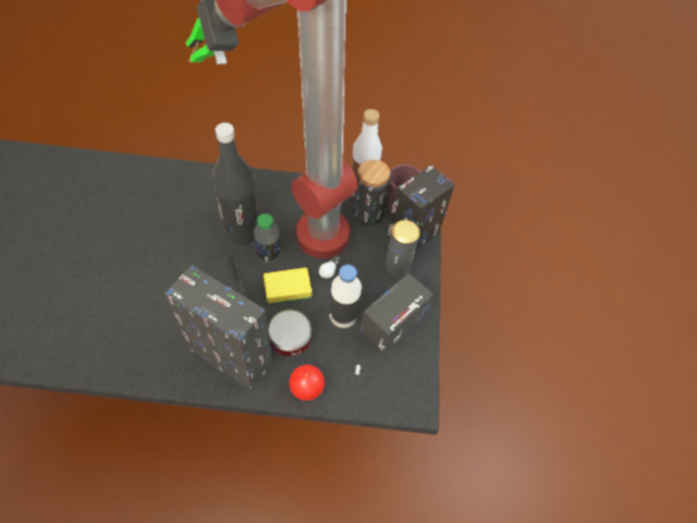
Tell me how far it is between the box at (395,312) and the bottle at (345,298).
About 0.10 m.
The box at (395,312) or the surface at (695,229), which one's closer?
The box at (395,312) is the nearer one.
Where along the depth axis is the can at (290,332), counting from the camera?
Maybe 1.08 m.
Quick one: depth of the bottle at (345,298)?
I'd say 1.04 m.
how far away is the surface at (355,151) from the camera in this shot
Close to 1.20 m.
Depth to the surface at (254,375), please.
Its depth is about 1.02 m.
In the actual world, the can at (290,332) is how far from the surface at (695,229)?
It comes to 1.80 m.
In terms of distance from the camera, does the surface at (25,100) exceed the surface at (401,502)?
Yes
